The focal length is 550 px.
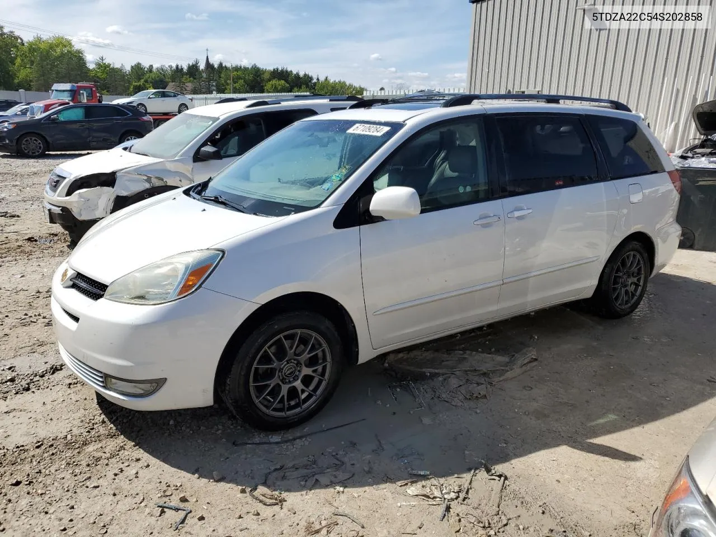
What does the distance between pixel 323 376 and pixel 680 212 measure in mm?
5944

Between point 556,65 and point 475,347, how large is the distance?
10.0 metres

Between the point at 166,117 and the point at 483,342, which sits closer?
the point at 483,342

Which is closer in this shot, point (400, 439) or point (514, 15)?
point (400, 439)

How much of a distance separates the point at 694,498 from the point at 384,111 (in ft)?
9.93

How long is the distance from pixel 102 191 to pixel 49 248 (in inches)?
51.0

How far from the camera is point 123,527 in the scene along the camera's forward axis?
2.46 m

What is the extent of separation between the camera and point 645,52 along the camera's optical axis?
10617 millimetres

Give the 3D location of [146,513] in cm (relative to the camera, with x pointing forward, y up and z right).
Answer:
(254, -113, -97)

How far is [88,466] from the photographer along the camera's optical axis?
284 centimetres

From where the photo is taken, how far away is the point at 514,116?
157 inches

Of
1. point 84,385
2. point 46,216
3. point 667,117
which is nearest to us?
point 84,385

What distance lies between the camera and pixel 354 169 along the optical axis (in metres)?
3.33

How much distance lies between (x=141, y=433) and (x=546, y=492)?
7.22ft

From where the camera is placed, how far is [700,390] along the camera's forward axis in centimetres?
380

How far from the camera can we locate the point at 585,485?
2.80 metres

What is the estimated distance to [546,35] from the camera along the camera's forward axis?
1221 cm

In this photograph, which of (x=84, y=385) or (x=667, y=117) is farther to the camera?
(x=667, y=117)

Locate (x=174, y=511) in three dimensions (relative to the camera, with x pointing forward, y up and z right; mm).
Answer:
(2559, -1124, -847)

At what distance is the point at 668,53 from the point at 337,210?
9.96 meters

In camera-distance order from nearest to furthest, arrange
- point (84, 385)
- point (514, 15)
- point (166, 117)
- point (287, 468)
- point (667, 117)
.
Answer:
point (287, 468) < point (84, 385) < point (667, 117) < point (514, 15) < point (166, 117)

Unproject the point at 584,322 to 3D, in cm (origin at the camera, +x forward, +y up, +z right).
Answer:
(487, -48, 200)

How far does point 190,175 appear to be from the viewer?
6574mm
